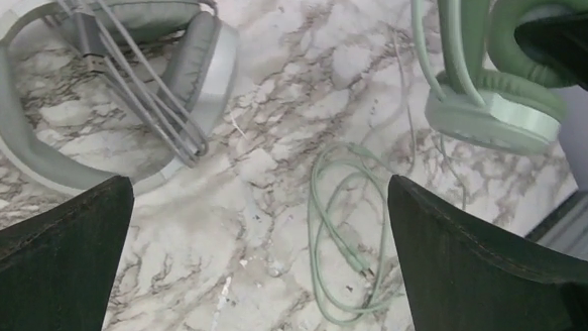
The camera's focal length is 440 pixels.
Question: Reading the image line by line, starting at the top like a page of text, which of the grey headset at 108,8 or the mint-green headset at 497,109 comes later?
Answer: The mint-green headset.

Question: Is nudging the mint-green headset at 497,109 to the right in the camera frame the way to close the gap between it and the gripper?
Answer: No.

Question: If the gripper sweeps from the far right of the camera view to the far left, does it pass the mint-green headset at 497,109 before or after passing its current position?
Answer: Before.

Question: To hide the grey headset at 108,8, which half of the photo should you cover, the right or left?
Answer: Left.

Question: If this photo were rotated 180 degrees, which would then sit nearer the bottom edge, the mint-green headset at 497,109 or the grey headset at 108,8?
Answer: The grey headset.

